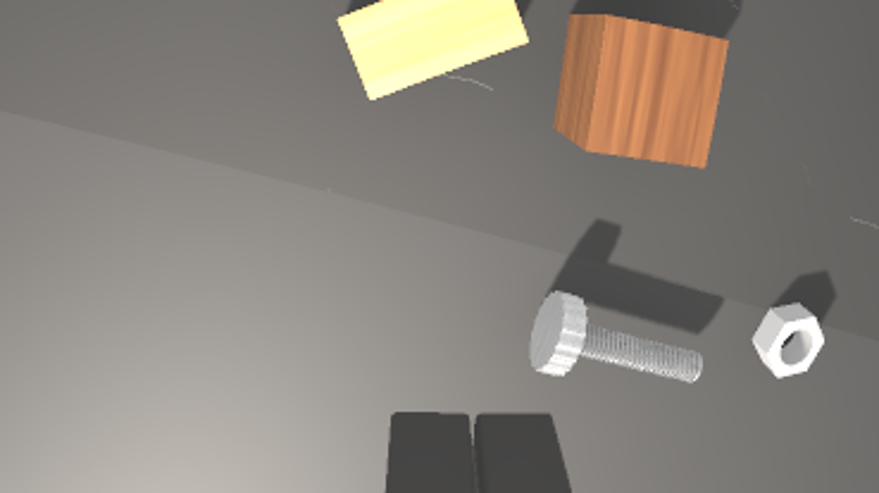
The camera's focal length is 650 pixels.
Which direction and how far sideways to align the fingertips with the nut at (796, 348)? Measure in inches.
5.9 right
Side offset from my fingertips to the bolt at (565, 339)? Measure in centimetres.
3.8 right
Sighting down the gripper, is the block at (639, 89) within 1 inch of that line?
No
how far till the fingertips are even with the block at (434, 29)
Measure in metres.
0.092
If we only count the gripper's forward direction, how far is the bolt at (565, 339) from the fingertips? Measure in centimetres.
8.9
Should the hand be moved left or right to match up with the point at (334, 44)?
left
